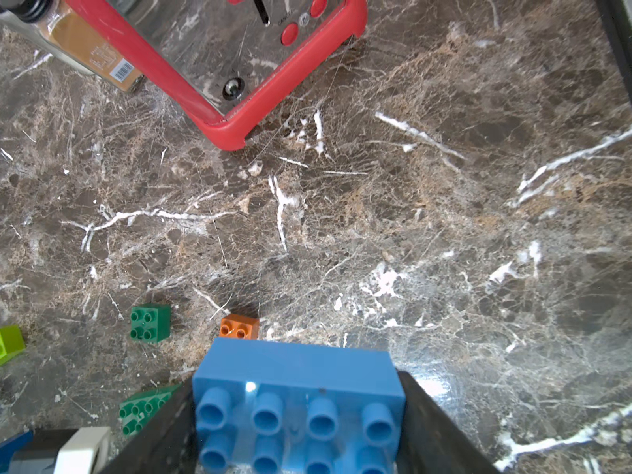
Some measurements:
Is pixel (x=475, y=252) less than 0.4 m away from where the picture was taken? Answer yes or no.

Yes.

Please identify which of pixel (x=13, y=133) and pixel (x=525, y=358) is nearest the camera.

pixel (x=525, y=358)

I need the actual distance from pixel (x=406, y=357) to pixel (x=160, y=224), not the on-screen one. Report lengths in metres.

0.277

does pixel (x=406, y=357) exceed 0.1 m in distance from the camera
Answer yes or no.

Yes.

